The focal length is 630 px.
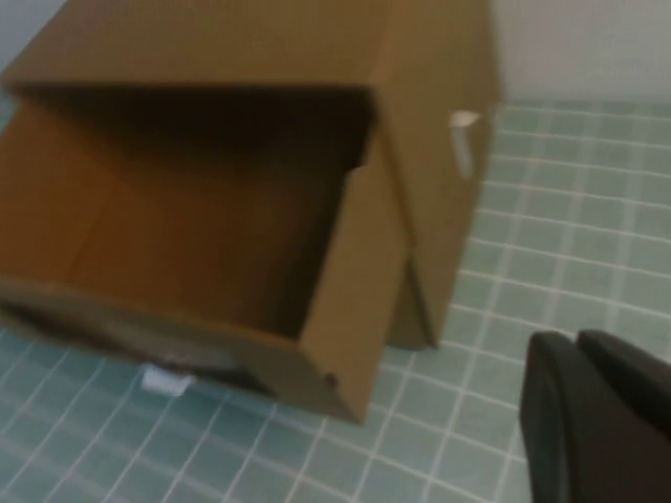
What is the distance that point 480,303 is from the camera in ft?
1.890

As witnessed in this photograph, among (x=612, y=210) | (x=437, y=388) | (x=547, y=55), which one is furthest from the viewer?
(x=547, y=55)

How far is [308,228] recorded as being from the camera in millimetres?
510

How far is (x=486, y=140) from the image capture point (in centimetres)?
66.5

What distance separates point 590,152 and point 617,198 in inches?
2.77

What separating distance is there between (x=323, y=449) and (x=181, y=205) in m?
0.242

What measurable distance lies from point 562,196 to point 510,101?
16.5cm

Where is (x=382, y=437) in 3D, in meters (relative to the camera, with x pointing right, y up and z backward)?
(0.044, -0.145, -0.513)

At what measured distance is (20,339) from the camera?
0.671 m

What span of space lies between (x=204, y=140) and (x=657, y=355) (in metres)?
0.424

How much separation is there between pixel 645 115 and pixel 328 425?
0.472 meters

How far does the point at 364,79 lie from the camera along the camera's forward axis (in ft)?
1.148

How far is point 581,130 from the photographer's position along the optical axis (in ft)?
2.259

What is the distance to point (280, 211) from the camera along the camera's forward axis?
0.526 meters

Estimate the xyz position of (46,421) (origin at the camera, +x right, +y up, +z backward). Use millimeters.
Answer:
(-260, -152, -593)

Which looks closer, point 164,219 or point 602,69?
point 164,219

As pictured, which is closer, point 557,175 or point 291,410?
point 291,410

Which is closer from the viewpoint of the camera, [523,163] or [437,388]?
[437,388]

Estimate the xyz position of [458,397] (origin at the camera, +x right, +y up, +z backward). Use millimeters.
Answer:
(108, -115, -522)

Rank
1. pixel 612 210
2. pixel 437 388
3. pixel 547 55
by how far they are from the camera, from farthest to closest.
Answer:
pixel 547 55 > pixel 612 210 > pixel 437 388

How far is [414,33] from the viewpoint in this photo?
401 millimetres

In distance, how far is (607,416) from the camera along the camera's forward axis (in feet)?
0.232

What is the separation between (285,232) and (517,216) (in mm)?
253
